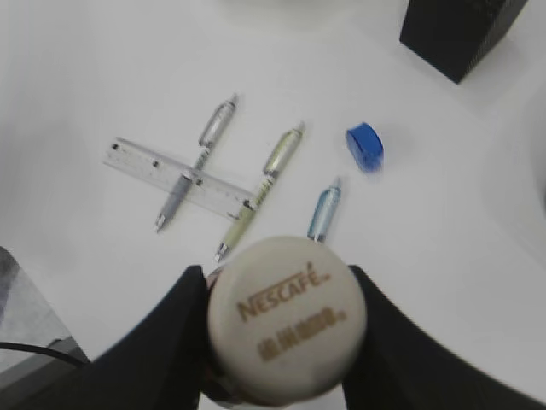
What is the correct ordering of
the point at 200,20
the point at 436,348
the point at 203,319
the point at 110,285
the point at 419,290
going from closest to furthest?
the point at 436,348 < the point at 203,319 < the point at 419,290 < the point at 110,285 < the point at 200,20

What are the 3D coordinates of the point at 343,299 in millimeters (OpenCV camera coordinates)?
(14, 23, 86)

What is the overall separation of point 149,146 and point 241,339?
0.360m

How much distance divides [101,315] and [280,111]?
0.249 metres

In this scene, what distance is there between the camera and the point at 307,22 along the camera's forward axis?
0.431m

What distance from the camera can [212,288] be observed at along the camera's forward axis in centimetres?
10.7

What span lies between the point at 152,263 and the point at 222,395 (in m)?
0.300

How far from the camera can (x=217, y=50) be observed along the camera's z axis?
0.436m

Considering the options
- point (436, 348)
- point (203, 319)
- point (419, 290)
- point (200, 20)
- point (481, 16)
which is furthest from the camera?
point (200, 20)

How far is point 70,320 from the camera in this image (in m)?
0.381

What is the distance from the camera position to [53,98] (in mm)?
445

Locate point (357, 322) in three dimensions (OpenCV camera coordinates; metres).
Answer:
(0.017, 0.027, 0.087)

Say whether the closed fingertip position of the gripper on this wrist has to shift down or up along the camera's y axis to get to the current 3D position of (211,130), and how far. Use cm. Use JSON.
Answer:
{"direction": "up", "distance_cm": 8.1}

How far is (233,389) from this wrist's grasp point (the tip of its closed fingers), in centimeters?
3.6

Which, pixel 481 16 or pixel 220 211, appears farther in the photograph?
pixel 220 211

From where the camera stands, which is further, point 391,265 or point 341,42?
point 341,42

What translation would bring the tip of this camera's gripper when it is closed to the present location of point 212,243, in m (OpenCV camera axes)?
(-0.056, 0.024, 0.259)

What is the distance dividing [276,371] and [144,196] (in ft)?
1.131

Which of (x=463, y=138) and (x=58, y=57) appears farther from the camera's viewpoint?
(x=58, y=57)

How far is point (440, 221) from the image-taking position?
361 millimetres

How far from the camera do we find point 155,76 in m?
0.437

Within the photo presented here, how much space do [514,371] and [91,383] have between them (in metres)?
0.352

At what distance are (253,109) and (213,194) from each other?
0.093 meters

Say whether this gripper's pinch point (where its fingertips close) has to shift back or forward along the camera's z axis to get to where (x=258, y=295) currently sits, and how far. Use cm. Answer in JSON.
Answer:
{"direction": "back", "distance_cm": 3.7}

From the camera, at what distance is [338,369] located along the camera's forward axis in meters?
0.083

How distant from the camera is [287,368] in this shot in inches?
3.15

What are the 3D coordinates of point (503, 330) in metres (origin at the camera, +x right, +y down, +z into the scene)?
(0.181, 0.112, 0.333)
